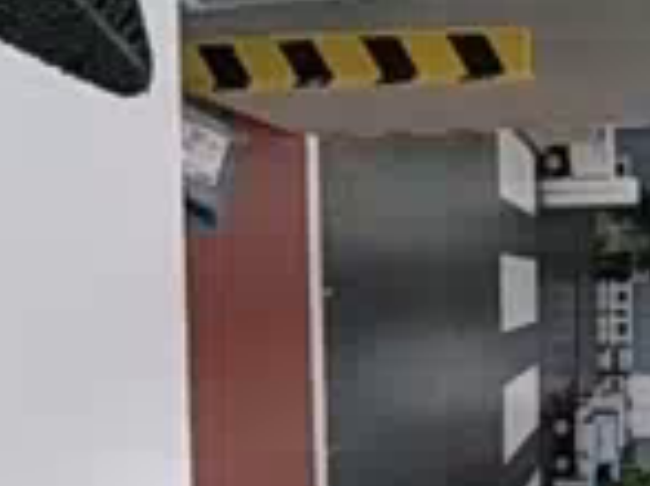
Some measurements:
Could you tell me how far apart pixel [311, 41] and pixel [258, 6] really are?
About 13.2 centimetres.
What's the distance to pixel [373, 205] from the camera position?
About 385.4 centimetres.
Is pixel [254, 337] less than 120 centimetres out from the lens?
Nope.
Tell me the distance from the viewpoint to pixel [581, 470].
About 901.9 centimetres.
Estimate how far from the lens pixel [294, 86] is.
About 223.0 centimetres.
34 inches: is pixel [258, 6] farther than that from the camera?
Yep.
